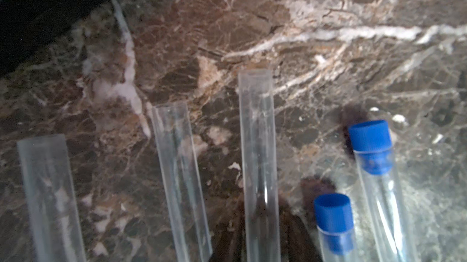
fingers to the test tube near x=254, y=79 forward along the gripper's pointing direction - 3cm
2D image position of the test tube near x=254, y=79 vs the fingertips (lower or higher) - higher
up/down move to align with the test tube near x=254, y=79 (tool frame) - 6cm up
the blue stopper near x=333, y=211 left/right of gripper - right
